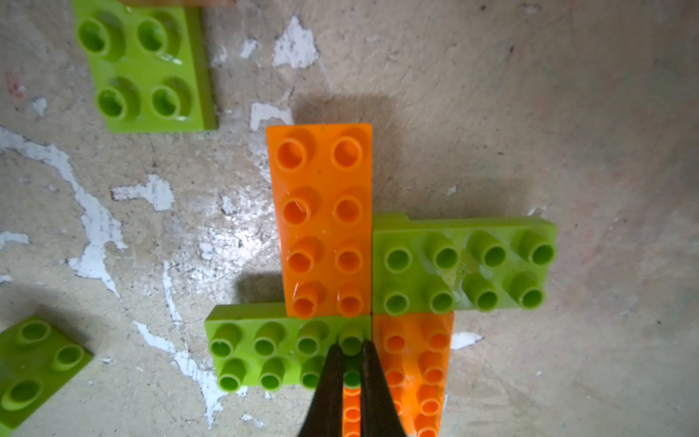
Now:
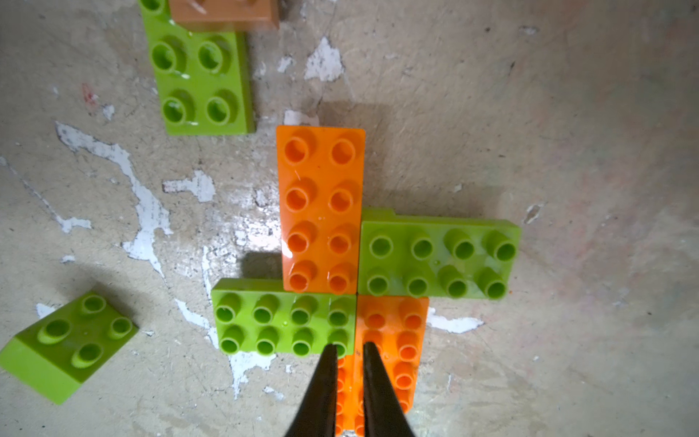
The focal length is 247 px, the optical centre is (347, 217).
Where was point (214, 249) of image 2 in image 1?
[176, 264]
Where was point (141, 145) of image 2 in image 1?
[82, 145]
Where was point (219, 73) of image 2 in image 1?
[166, 57]
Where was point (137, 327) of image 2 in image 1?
[91, 354]
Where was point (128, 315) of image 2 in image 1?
[80, 341]
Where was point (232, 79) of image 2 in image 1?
[183, 65]
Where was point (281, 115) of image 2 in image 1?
[247, 109]
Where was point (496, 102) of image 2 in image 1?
[493, 92]
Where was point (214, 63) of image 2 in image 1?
[157, 45]
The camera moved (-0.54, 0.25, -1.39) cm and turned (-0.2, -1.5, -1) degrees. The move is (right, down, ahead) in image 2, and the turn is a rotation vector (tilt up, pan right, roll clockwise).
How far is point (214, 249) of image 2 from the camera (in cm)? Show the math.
Same point in image 1: (176, 264)
Lens distortion: small
With the camera's turn undone = (176, 264) rotated by (0.2, 1.5, 1) degrees = (185, 259)
Shift in x = 185 - 214 = -29 px
Pixels from centre = 185 - 347 = -162 px
Depth = (focal length × move right - pixels from centre × move ahead) / shift = (247 × (-0.54) - (-162) × (-1.39)) / (-29) = (-133.38 - 225.18) / (-29) = -358.56 / (-29) = 12.4 cm
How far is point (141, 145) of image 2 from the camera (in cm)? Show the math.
Same point in image 1: (82, 145)
Lens distortion: small
With the camera's turn undone = (82, 145) rotated by (0.2, 1.5, 1) degrees = (97, 142)
Shift in x = 97 - 141 = -44 px
Pixels from centre = 97 - 347 = -250 px
Depth = (focal length × move right - pixels from centre × move ahead) / shift = (247 × (-0.54) - (-250) × (-1.39)) / (-44) = (-133.38 - 347.5) / (-44) = -480.88 / (-44) = 10.9 cm
